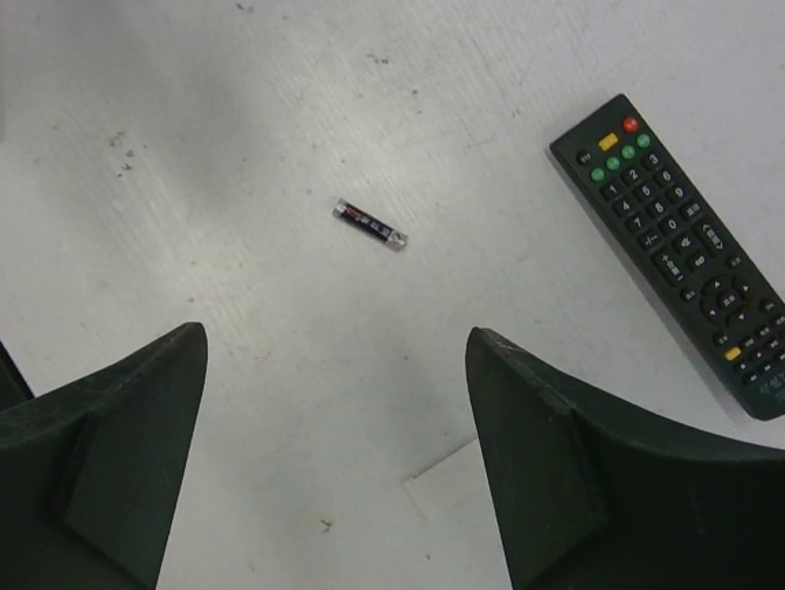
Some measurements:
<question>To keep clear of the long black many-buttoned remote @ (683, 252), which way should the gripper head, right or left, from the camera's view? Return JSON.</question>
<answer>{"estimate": "left"}</answer>
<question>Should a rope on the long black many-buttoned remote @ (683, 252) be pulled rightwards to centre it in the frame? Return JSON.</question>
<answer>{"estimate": "no"}</answer>
